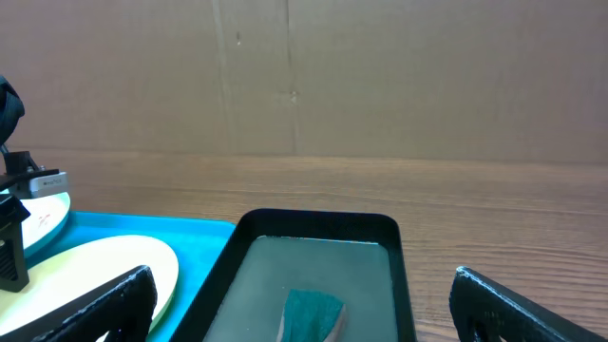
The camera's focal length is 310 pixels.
As for the cardboard wall at (304, 77) and the sponge at (312, 312), the farther away is the cardboard wall.
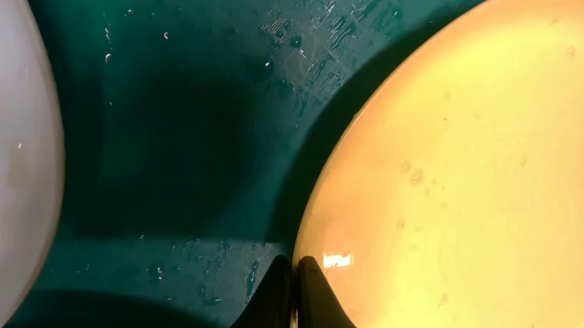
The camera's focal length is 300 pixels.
As for the surface at (26, 105) and the surface at (487, 304), the farther away is the surface at (487, 304).
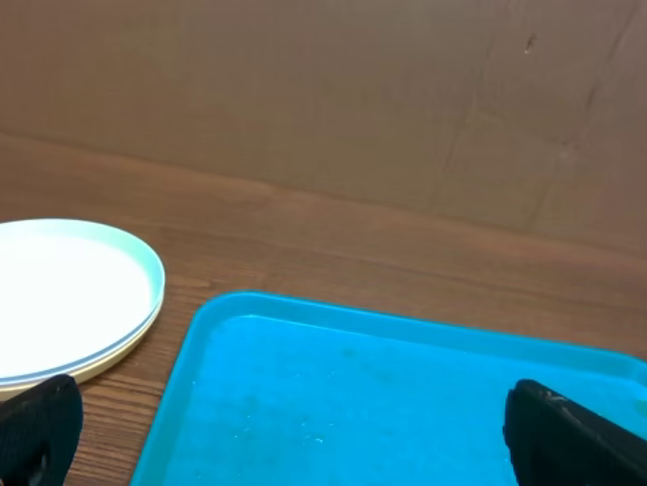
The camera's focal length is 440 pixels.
As for the surface at (82, 389) and the tray at (402, 392), the farther away is the tray at (402, 392).
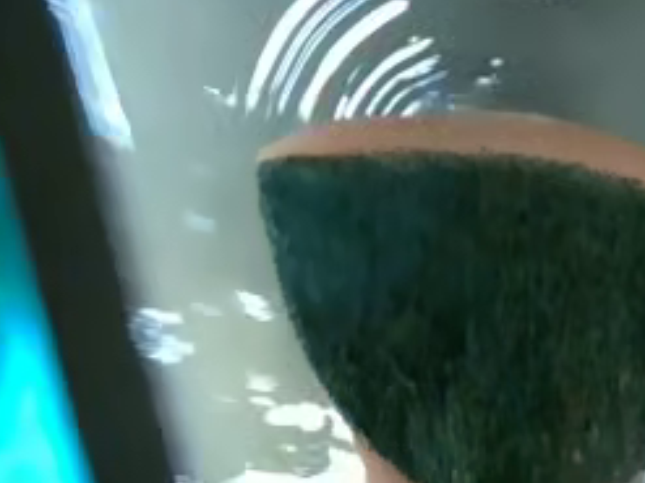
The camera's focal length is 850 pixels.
As for the surface at (210, 343) and the green sponge at (536, 335), the farther away is the surface at (210, 343).
